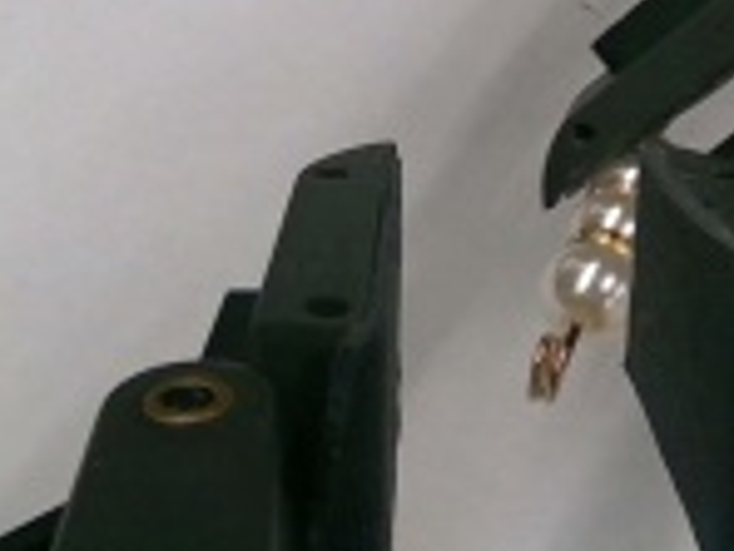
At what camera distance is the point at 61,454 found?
0.177 metres

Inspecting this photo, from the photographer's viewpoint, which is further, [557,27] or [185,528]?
[557,27]

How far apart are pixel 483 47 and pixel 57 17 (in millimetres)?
87

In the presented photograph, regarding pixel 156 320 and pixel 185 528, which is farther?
pixel 156 320

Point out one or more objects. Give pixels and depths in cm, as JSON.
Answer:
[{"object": "pearl pin", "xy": [592, 270], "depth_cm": 13.5}]

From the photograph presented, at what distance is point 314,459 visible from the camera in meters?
0.072

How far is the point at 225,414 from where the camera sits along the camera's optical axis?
0.221 ft

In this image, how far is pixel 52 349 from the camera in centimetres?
18.5

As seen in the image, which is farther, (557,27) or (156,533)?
(557,27)

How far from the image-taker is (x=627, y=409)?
0.630 feet

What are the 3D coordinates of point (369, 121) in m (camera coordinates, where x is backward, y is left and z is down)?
(-0.214, -0.001, -0.031)

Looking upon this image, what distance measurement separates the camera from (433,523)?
0.179 meters

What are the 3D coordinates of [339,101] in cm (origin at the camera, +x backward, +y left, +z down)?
(-21.5, 0.5, -3.5)

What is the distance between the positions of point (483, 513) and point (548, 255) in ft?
0.172

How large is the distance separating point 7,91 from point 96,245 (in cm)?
3.8

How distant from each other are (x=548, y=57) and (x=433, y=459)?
3.68 inches

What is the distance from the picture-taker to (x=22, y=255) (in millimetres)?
193

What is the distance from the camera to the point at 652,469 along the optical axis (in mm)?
188
